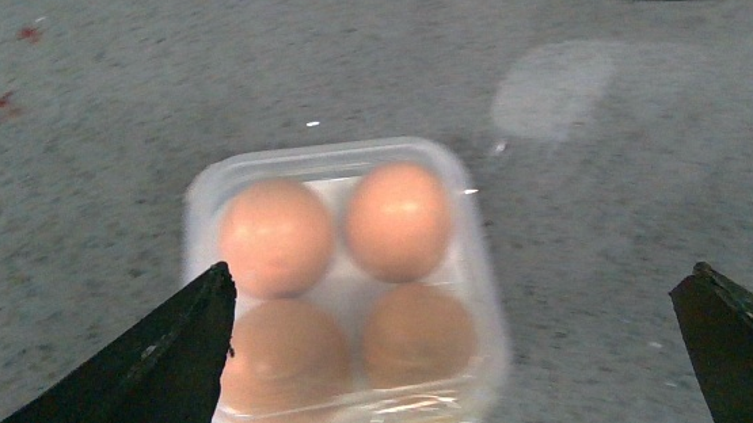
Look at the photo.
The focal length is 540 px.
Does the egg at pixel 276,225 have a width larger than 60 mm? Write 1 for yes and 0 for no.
0
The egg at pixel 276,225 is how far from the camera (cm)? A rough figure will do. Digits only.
18
